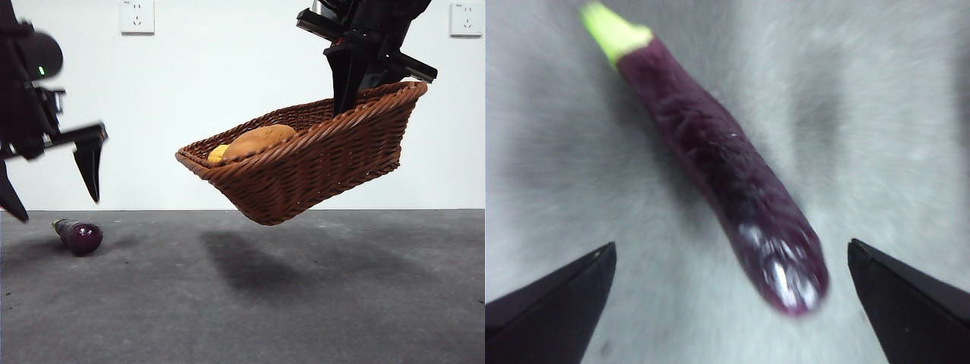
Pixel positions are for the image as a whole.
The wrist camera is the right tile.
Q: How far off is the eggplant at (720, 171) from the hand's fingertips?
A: The fingertips are 45 mm from the eggplant at (720, 171).
